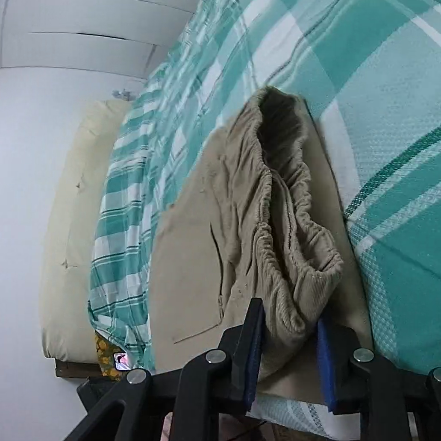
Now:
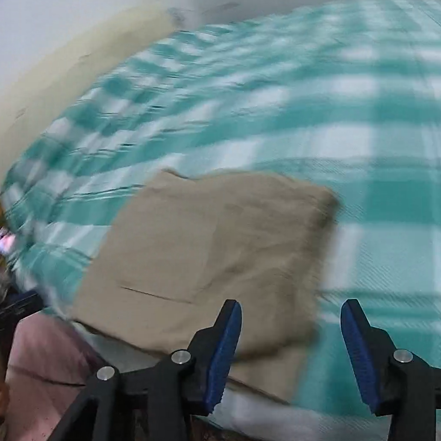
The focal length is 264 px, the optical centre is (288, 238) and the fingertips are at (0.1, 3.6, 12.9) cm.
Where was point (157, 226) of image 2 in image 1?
[173, 266]
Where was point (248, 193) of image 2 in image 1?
[208, 167]
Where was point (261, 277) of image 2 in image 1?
[253, 249]
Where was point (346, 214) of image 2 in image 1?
[319, 103]
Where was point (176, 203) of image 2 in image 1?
[175, 231]
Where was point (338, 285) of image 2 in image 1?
[351, 188]
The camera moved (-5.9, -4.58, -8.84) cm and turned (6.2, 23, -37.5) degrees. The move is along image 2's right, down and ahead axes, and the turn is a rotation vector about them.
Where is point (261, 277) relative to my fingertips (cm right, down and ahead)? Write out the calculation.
Match in image 1: (253, 249)
Lens distortion: small
Without the rotation = (253, 249) rotated by (-6.2, -23, 37.5) degrees = (131, 215)
Disparity in x = 131 - 261 = -130 px
Pixels from centre = 131 - 288 = -157 px
Depth = (focal length * move right - pixels from centre * move ahead) / disparity = (264 * (-5.9) - (-157) * (-8.84)) / (-130) = (-1557.6 - 1387.88) / (-130) = -2945.48 / (-130) = 22.7 cm
Right of the camera = (x - centre x) * depth / focal length = (261 - 288) * 22.7 / 264 = -2.3 cm
Down from the camera = (y - centre y) * depth / focal length = (277 - 238) * 22.7 / 264 = 3.4 cm
From the fingertips = (right, down, depth) - fingertips = (-2.3, 3.4, 22.7) - (0.1, 3.6, 12.9) = (-2.4, -0.2, 9.8) cm
Would closing now pinch that exact spot? no
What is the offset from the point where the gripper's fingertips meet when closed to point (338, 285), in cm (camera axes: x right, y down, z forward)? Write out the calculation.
Match in image 1: (351, 188)
Lens distortion: small
Without the rotation = (351, 188) rotated by (-6.2, -23, 37.5) degrees = (258, 230)
Disparity in x = 258 - 338 = -80 px
Pixels from centre = 258 - 288 = -30 px
Depth = (focal length * move right - pixels from centre * move ahead) / disparity = (264 * (-5.9) - (-30) * (-8.84)) / (-80) = (-1557.6 - 265.2) / (-80) = -1822.8 / (-80) = 22.8 cm
Right of the camera: about 4.4 cm
Down from the camera: about 4.2 cm
From the fingertips = (right, down, depth) - fingertips = (4.4, 4.2, 22.8) - (0.1, 3.6, 12.9) = (4.3, 0.6, 9.9) cm
Would closing now pinch that exact spot? no
